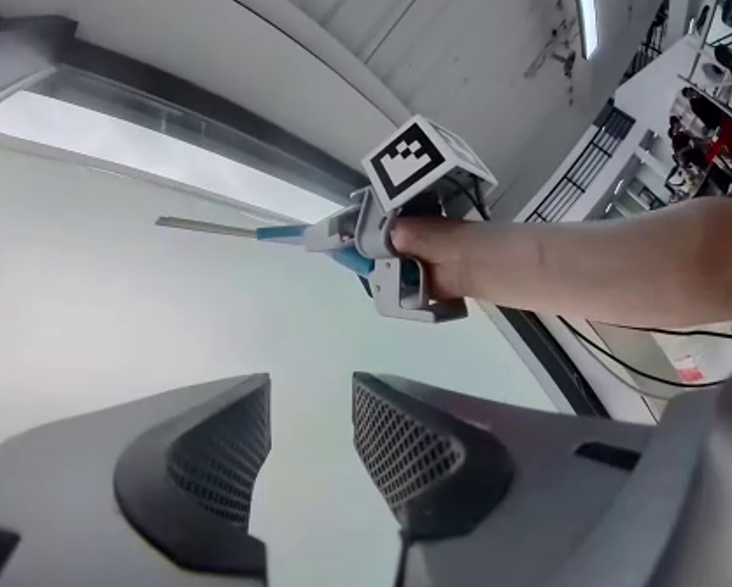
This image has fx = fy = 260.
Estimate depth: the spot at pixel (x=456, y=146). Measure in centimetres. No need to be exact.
19 cm

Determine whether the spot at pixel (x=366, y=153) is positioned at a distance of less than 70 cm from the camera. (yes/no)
no

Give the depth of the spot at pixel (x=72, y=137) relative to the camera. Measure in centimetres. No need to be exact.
22 cm

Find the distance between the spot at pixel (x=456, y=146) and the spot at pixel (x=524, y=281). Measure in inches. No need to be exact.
5 in

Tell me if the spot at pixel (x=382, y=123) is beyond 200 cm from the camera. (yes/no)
no

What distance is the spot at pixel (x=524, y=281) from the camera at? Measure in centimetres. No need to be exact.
18 cm

